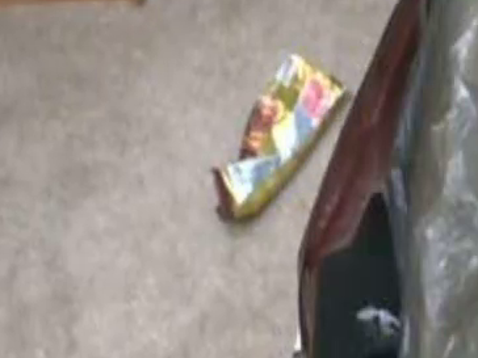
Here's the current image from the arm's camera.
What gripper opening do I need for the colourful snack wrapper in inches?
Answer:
approx. 2.6 inches
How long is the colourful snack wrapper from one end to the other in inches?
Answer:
approx. 7.2 inches
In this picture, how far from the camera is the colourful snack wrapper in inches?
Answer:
approx. 27.6 inches
